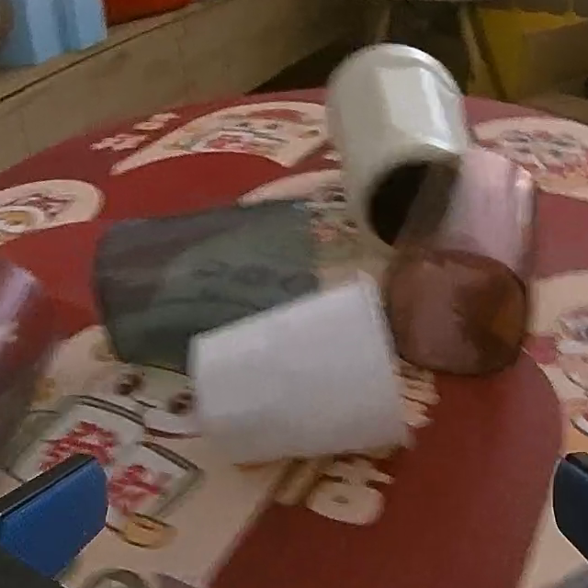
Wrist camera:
object width the white cup @ (303, 379): 69 mm.
the cream cup @ (400, 138) ↔ the brown translucent cup @ (464, 280) distance: 109 mm.
farther item, the grey-green cup @ (203, 280) vs the wooden sideboard: The wooden sideboard.
more distant of the cream cup @ (400, 138) / the white cup @ (303, 379): The cream cup.
